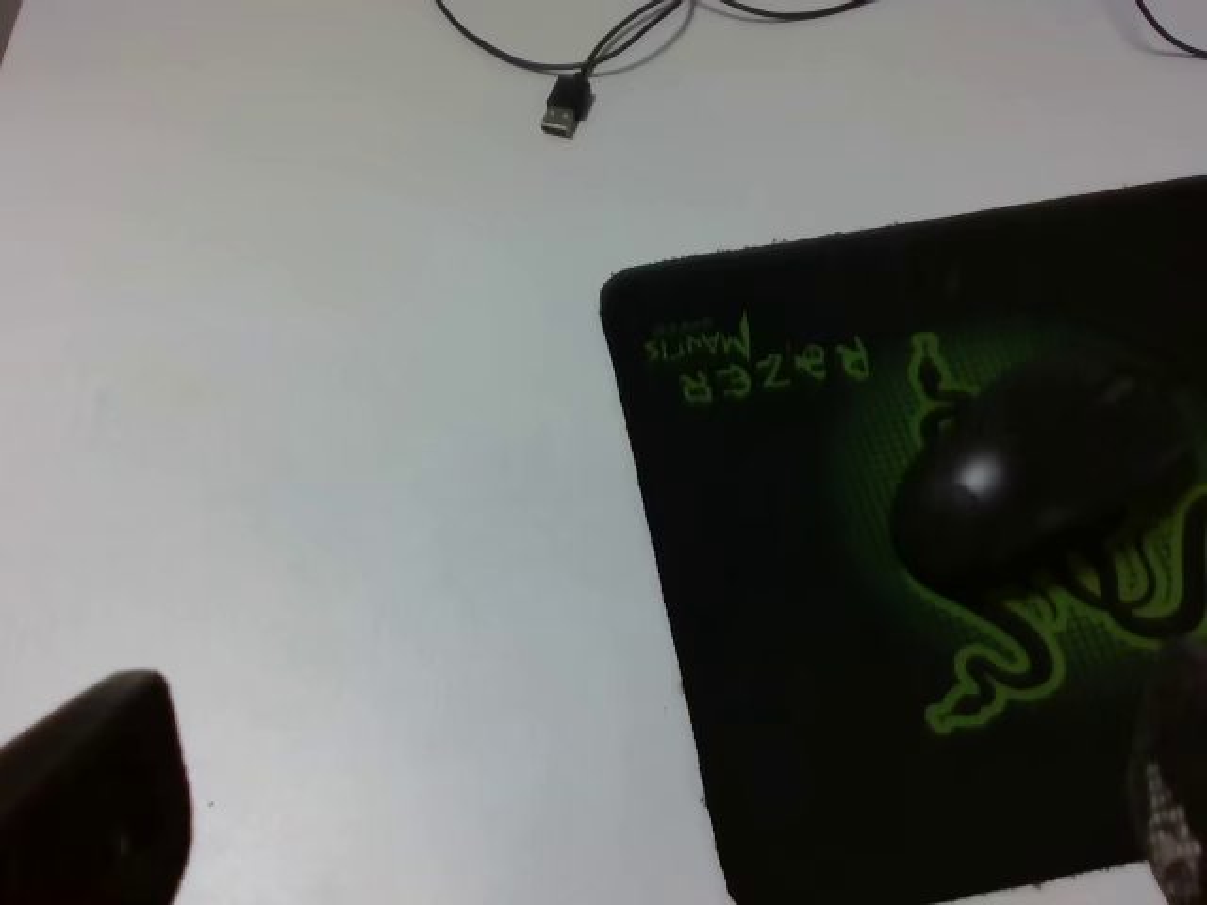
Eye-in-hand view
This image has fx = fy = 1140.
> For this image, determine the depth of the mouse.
14.3 inches
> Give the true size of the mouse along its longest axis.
4.3 inches
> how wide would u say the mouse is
2.3 inches
